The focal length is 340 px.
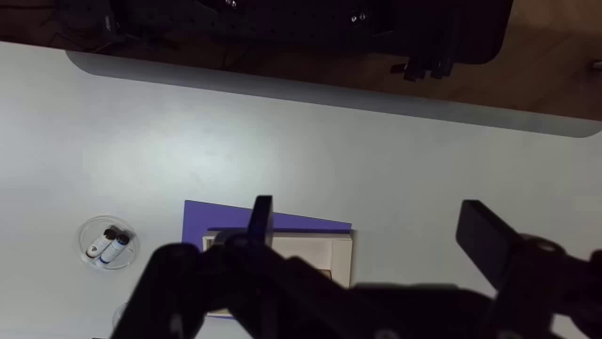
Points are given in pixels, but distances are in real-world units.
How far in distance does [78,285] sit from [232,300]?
0.761 m

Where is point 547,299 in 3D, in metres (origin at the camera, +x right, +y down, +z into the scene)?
(0.060, 0.031, 0.084)

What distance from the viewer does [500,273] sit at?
0.130 metres

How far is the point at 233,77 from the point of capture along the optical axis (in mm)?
613

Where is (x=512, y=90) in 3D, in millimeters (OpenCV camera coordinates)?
(943, -363, 1552)

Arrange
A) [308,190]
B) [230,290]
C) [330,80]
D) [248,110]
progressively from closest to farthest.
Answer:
[230,290]
[248,110]
[308,190]
[330,80]

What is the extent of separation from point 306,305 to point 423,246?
2.223 feet

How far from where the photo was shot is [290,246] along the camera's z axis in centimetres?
69.0

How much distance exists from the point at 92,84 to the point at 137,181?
7.22 inches

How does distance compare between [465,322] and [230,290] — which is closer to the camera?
[465,322]

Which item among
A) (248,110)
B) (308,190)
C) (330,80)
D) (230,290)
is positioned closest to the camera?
(230,290)

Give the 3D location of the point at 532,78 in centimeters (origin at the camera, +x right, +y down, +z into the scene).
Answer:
(102.2, -41.2, 154.1)

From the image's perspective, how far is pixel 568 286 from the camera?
113 millimetres

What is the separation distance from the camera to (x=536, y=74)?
1536 mm

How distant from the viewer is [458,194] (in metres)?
0.671

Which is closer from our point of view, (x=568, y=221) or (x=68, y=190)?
(x=68, y=190)

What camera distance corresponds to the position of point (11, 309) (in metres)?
0.722

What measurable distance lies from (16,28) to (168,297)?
174.5cm

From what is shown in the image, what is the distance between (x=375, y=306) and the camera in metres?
0.078

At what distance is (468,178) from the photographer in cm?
66.3

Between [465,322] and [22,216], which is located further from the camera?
[22,216]

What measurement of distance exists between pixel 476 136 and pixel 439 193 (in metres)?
0.125

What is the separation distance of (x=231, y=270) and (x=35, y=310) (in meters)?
0.856
